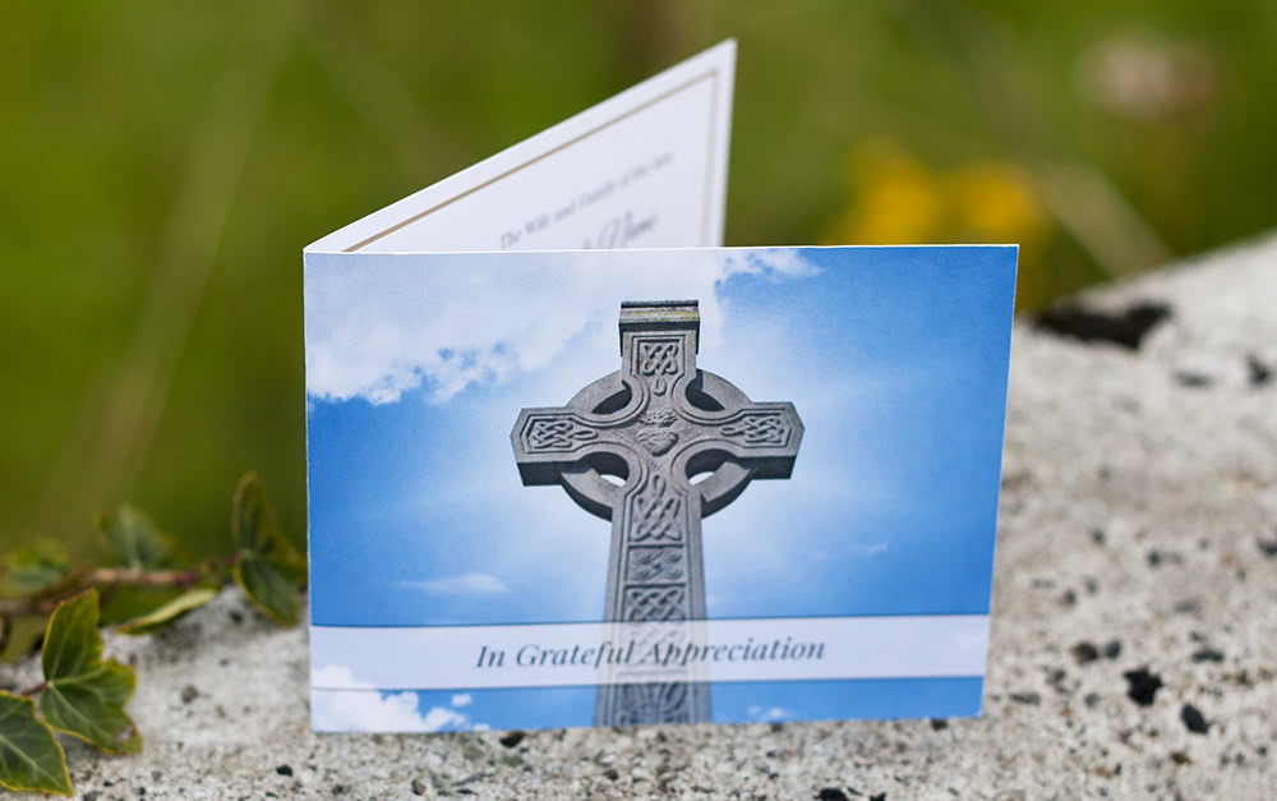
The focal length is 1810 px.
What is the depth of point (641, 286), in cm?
32.4
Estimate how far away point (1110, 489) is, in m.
0.435
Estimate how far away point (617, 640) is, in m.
0.348
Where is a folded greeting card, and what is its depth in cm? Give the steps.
Position in the image: (642, 446)
Opposite edges: (310, 426), (995, 472)
Apparent span = √((995 − 310)² + (472 − 426)²) = 687 px
Actual span ≈ 12.8 cm
Depth = focal length × actual span ÷ apparent span = 1810 × 12.8 ÷ 687 = 33.7 cm
